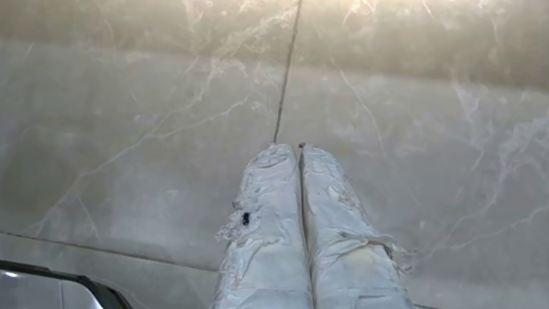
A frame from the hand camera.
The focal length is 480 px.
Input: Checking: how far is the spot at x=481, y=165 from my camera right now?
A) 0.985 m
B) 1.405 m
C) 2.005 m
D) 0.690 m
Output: D)
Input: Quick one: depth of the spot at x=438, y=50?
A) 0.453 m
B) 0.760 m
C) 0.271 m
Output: B)
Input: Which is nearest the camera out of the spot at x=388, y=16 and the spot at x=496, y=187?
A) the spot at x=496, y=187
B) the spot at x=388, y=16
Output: A)
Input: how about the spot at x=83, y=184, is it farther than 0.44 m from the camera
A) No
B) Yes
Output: B)
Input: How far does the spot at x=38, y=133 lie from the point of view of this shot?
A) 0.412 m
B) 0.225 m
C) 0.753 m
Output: C)
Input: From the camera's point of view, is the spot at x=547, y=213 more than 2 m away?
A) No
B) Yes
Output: A)
